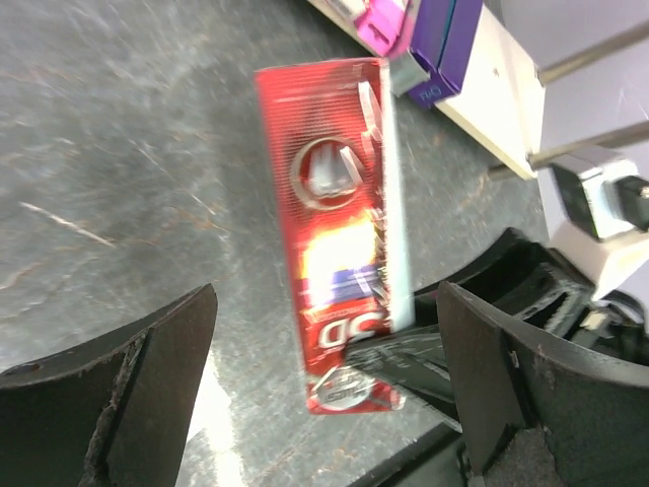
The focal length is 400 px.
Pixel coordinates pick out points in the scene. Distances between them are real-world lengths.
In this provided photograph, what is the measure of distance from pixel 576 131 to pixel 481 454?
74.4cm

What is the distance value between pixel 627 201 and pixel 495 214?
469 mm

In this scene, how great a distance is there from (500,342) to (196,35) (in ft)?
1.311

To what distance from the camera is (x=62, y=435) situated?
0.210ft

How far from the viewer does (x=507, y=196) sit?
0.659 meters

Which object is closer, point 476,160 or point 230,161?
point 230,161

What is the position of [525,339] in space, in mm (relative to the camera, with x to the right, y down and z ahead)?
(45, 22, 90)

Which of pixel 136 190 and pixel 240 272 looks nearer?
pixel 136 190

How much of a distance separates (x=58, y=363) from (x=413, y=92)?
1.419 ft

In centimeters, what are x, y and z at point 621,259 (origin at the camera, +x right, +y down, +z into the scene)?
(14.0, 0.7, 18.9)

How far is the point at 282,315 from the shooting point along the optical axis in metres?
0.397

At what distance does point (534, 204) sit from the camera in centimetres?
70.8

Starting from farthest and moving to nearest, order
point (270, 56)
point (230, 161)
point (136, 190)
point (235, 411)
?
point (270, 56), point (230, 161), point (235, 411), point (136, 190)

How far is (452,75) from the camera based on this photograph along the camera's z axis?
0.416 meters

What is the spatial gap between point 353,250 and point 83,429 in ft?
0.489

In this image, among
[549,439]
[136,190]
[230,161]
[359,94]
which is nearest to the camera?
[549,439]

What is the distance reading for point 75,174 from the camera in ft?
1.010

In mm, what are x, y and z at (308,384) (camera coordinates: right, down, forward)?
(-13, 82, 233)

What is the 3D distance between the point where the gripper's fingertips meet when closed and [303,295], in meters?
0.066

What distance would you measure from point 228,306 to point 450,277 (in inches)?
8.21

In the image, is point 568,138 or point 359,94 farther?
point 568,138

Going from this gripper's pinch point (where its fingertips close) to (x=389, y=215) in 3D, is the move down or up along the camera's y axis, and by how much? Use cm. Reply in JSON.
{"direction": "up", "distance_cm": 3.3}

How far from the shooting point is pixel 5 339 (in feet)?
0.896

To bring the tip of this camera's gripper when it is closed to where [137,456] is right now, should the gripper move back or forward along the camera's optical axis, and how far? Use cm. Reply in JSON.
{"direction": "back", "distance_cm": 6.1}

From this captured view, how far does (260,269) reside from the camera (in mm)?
389

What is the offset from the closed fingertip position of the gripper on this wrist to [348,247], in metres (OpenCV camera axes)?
(0.011, -0.018, 0.054)

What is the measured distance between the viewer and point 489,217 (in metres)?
0.621
